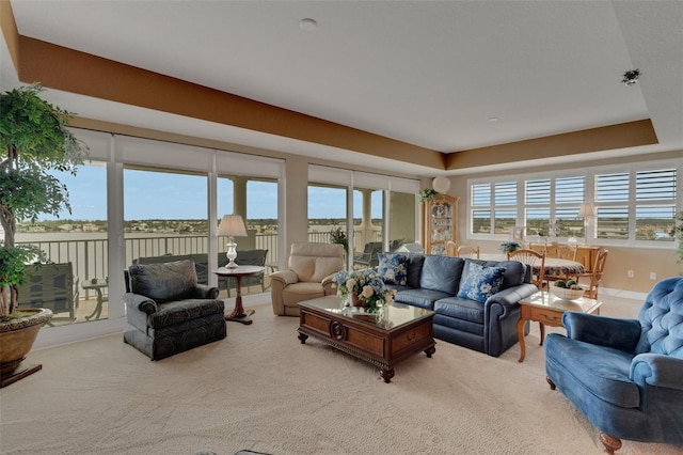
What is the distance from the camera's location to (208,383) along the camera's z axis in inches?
104

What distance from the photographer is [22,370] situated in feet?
9.16

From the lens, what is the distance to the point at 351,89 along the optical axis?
3660mm

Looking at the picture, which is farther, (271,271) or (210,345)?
(271,271)

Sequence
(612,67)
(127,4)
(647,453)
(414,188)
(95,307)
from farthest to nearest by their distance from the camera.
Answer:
(414,188) → (95,307) → (612,67) → (127,4) → (647,453)

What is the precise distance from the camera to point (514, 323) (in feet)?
11.2

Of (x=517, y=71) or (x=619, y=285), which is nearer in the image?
(x=517, y=71)

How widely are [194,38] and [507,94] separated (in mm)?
3303

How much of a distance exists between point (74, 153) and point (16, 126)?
469 mm

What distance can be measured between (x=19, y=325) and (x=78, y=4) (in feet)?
8.24

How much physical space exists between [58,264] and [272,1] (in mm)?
3705

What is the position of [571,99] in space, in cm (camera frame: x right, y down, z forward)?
(277, -154, 391)

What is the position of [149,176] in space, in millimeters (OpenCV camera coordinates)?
(-2518, -666, 4266)

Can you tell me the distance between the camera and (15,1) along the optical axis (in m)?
2.20

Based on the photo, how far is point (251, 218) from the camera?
17.2ft

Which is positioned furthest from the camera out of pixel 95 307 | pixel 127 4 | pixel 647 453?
pixel 95 307

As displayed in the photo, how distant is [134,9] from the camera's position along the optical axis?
2.27 meters

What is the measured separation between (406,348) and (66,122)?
3537mm

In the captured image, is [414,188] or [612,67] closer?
[612,67]

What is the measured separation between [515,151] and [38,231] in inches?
284

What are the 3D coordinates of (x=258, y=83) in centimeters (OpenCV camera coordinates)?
(-90, -157, 354)

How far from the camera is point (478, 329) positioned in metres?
3.25

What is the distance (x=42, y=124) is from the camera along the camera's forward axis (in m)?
2.59
